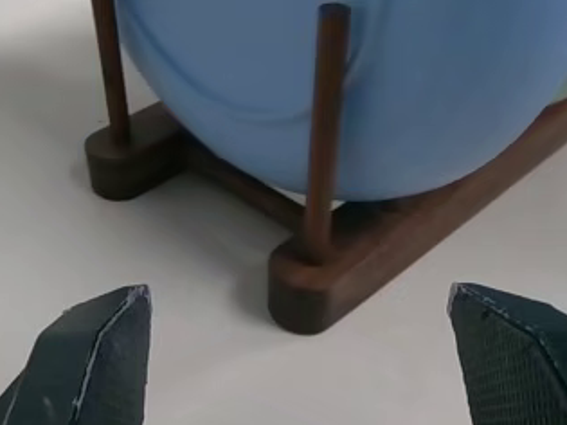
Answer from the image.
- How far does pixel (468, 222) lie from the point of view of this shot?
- 26.1 centimetres
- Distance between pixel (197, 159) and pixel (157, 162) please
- 1.5 centimetres
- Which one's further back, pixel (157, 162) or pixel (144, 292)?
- pixel (157, 162)
